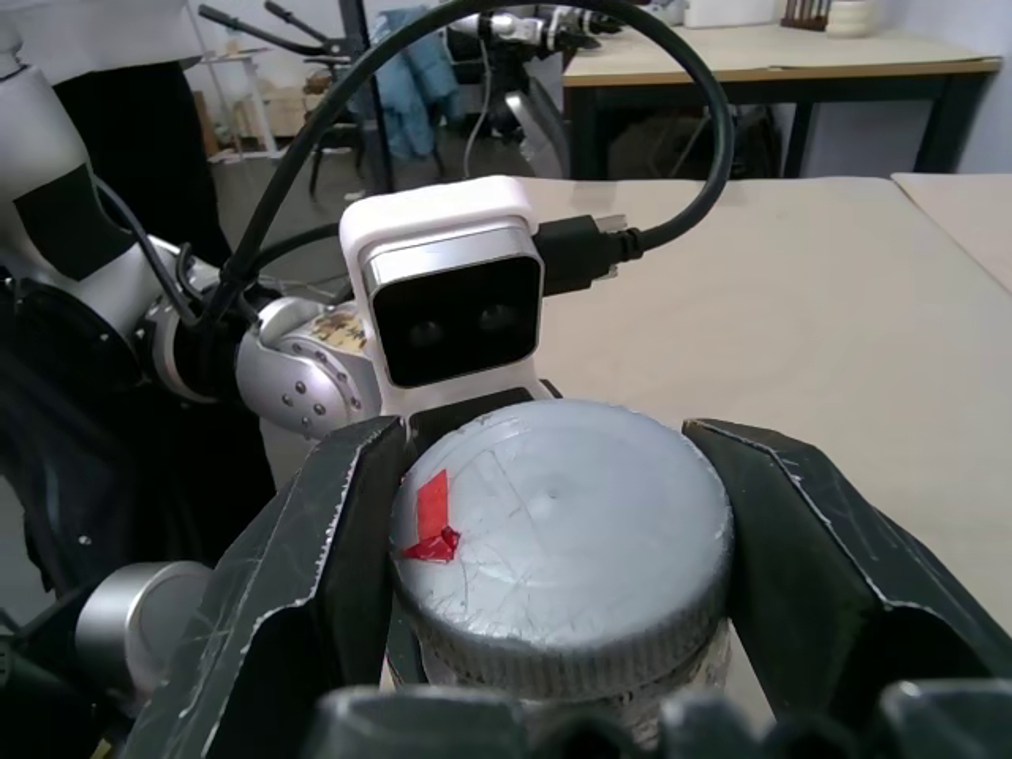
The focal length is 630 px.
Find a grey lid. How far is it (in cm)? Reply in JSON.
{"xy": [581, 585], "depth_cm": 7.5}
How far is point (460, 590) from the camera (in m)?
0.077
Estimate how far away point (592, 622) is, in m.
0.072
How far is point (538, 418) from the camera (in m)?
0.099
